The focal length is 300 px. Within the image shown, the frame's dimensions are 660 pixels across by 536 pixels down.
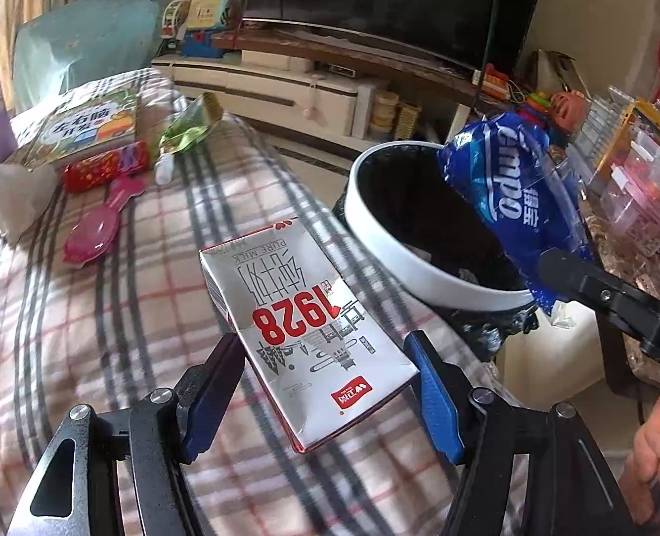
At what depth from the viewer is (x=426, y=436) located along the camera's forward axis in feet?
0.46

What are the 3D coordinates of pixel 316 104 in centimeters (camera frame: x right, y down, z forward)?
(-5.0, -62.2, 104.5)

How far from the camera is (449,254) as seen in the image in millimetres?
351

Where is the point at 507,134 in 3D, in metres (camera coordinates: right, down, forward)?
(0.080, -0.059, 0.111)

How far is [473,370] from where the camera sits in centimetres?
17.3

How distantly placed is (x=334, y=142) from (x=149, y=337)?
1.13 metres

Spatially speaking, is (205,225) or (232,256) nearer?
(232,256)

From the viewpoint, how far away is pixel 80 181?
20.6 cm

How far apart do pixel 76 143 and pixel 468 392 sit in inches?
15.19

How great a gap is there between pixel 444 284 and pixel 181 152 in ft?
0.87

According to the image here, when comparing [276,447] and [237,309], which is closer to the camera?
[237,309]

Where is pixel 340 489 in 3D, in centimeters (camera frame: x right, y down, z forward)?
(0.6, 10.9, 12.1)

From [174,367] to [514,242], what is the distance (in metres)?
0.19

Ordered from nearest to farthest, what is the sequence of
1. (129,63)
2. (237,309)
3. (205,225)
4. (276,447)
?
(237,309) < (276,447) < (205,225) < (129,63)

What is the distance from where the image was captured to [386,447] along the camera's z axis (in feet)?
0.45

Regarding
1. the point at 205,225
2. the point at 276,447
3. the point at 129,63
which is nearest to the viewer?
the point at 276,447

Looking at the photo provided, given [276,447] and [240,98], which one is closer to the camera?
[276,447]

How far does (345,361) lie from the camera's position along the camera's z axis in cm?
9.8

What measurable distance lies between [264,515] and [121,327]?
5.17 inches

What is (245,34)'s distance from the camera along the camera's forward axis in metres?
1.00

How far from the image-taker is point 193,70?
1106mm

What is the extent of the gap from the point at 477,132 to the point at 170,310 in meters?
0.19

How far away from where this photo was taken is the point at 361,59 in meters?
0.88
